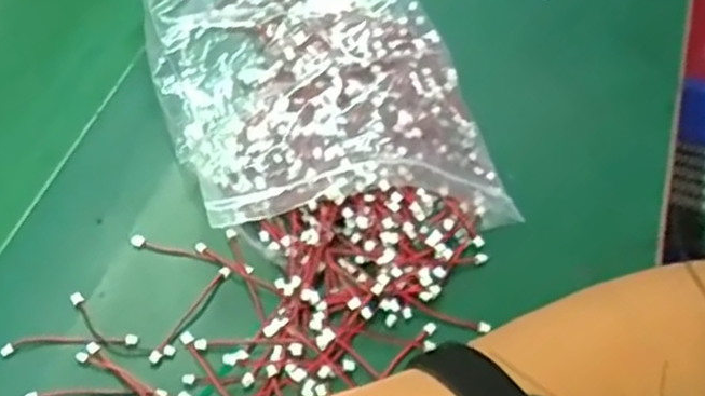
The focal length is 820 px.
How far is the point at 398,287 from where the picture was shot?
15.25 inches

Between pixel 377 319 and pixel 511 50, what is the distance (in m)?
0.350

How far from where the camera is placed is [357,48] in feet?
1.458

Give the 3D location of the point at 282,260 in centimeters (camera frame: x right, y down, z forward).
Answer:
(-3.3, 2.9, 38.5)

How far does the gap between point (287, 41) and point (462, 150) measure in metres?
0.113

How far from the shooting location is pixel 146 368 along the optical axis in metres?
0.353

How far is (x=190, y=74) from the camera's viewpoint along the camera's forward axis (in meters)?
0.438

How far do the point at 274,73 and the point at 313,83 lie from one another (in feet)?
0.095

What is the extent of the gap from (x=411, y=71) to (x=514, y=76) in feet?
0.843

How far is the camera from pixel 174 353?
1.175 ft

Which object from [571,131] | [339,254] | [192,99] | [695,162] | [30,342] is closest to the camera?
[30,342]

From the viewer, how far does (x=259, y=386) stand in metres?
0.356

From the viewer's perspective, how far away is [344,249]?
0.392m

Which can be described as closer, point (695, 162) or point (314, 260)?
point (314, 260)

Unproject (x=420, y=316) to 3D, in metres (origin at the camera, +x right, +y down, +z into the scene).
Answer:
(0.031, 0.054, 0.385)

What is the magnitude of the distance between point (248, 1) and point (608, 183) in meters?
0.392

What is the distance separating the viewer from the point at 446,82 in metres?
0.443

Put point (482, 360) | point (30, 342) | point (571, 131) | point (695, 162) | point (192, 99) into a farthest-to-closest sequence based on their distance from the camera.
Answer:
point (695, 162), point (571, 131), point (192, 99), point (30, 342), point (482, 360)

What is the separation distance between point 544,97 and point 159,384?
43.8 cm

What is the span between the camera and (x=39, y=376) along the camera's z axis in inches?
13.53

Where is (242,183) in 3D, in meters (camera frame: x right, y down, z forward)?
(-0.054, -0.007, 0.403)

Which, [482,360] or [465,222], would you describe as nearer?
[482,360]
